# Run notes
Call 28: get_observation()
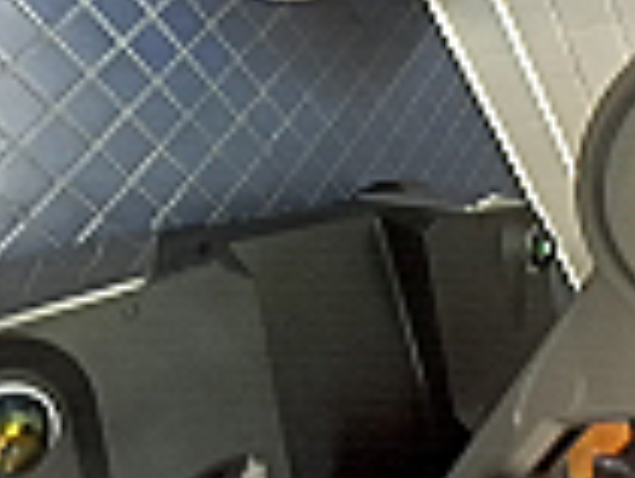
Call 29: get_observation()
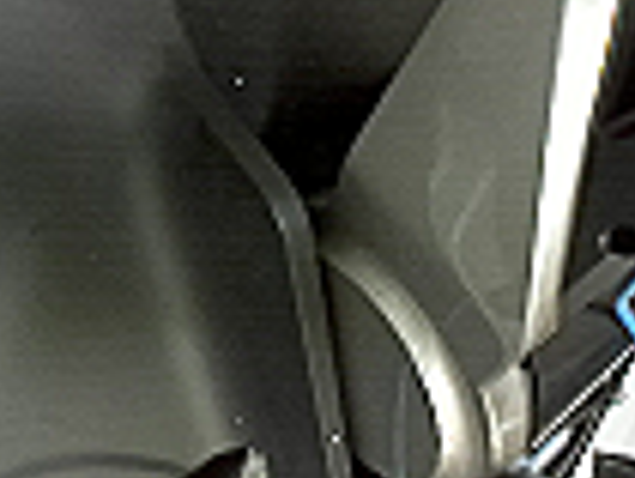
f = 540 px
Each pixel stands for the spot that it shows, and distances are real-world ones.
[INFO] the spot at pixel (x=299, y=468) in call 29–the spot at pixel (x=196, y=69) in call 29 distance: 155 mm
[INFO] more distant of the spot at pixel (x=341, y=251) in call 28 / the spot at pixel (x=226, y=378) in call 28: The spot at pixel (x=341, y=251) in call 28
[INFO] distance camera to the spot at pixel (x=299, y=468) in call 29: 214 mm
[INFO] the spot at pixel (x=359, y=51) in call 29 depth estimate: 251 mm
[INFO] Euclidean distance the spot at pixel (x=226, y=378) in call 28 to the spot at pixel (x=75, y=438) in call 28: 102 mm
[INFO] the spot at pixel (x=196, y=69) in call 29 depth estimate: 181 mm
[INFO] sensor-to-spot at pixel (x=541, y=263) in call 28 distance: 613 mm
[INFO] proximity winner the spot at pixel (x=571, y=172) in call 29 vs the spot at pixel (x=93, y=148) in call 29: The spot at pixel (x=571, y=172) in call 29
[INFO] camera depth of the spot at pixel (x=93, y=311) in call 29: 178 mm
